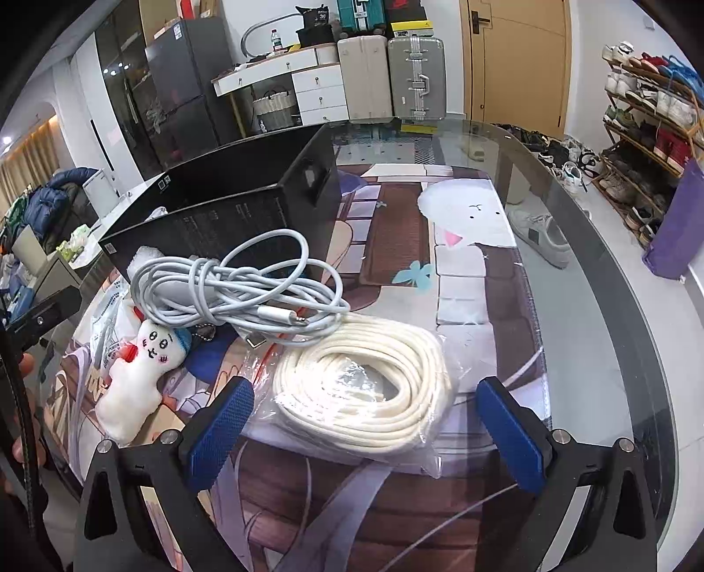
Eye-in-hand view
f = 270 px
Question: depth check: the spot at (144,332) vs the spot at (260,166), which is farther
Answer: The spot at (260,166).

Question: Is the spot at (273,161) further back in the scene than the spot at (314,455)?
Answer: Yes.

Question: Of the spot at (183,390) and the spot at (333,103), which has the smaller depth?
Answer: The spot at (183,390).

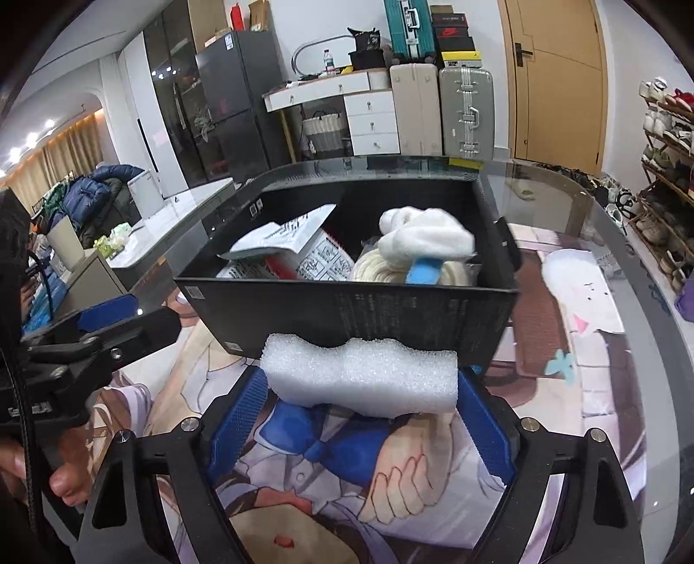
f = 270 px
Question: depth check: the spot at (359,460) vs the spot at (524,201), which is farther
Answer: The spot at (524,201).

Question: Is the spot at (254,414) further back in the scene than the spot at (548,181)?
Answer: No.

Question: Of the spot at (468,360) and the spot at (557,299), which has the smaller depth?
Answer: The spot at (468,360).

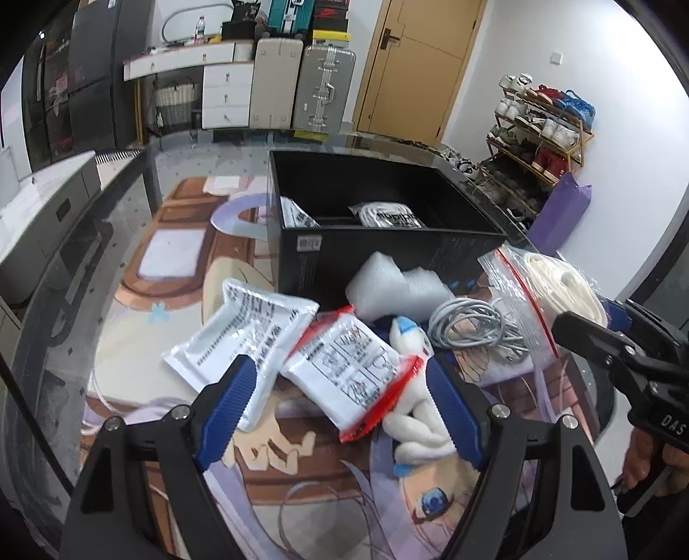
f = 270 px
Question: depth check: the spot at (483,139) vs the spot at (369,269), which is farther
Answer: The spot at (483,139).

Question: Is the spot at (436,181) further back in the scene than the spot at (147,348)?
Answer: Yes.

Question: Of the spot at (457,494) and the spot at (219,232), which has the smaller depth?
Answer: The spot at (457,494).

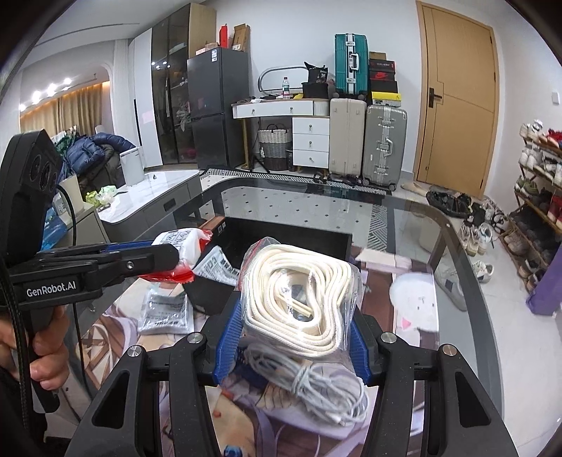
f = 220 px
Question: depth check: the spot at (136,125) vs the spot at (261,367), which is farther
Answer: The spot at (136,125).

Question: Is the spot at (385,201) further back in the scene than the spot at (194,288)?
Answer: Yes.

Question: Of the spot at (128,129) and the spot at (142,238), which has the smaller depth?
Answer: The spot at (142,238).

